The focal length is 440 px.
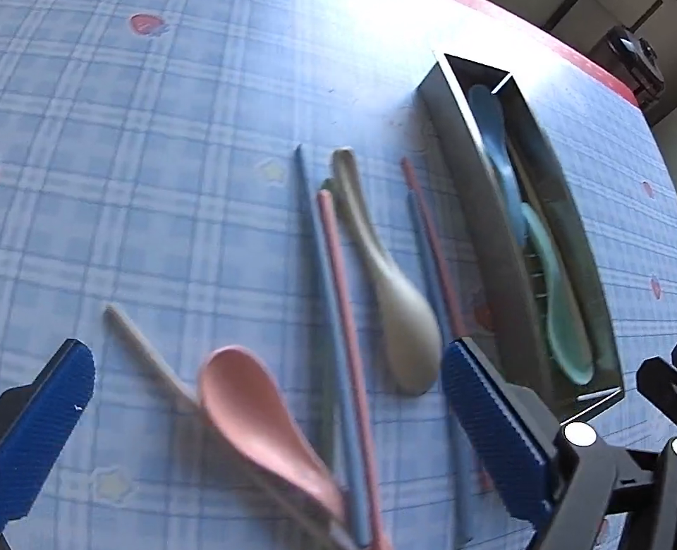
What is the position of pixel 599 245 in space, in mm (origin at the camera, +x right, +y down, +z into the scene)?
(259, -20, 373)

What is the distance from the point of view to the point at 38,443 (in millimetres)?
69

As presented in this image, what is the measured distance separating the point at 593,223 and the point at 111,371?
0.42 meters

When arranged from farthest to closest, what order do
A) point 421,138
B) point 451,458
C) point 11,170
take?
point 421,138 → point 451,458 → point 11,170

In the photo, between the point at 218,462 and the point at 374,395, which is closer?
the point at 218,462

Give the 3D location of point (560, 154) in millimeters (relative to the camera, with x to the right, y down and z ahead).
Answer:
(235, -116, 397)

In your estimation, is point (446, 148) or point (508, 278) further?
point (446, 148)

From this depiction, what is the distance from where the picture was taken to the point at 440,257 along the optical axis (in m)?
0.28

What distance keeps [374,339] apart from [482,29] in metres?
0.40

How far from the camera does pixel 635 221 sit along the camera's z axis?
430mm

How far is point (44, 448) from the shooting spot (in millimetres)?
71

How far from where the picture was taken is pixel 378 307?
0.25 m

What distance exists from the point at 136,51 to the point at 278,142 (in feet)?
0.38

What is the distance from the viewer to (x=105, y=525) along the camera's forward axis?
155 millimetres

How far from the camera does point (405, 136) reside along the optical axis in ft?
1.00

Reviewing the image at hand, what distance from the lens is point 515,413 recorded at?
8.2 cm

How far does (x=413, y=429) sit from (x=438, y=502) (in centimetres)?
4.9

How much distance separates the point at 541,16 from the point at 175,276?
5.192ft

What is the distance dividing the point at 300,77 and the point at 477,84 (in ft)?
0.52

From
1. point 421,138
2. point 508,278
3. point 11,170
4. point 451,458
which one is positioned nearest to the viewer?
point 11,170

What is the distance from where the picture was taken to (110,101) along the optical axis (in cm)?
22.0

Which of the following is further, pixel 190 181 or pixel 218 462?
pixel 190 181

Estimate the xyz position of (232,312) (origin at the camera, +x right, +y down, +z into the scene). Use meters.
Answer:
(-0.053, 0.019, 0.214)
